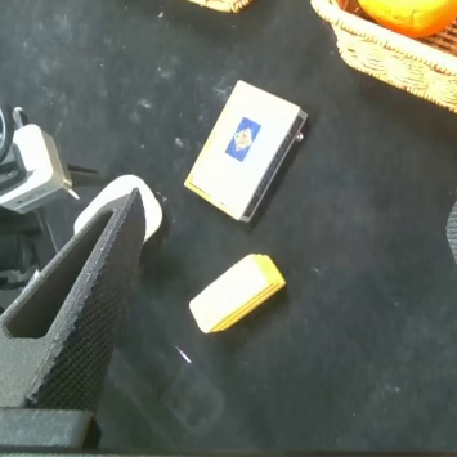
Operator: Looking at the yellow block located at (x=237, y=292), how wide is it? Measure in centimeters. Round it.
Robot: 3 centimeters
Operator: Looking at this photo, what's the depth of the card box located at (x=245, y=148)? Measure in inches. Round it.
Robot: 13 inches
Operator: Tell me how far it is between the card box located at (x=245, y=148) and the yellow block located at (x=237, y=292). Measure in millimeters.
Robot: 113 millimeters
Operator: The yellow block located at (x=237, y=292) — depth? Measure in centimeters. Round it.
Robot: 30 centimeters
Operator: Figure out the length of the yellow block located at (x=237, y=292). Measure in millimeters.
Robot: 73 millimeters
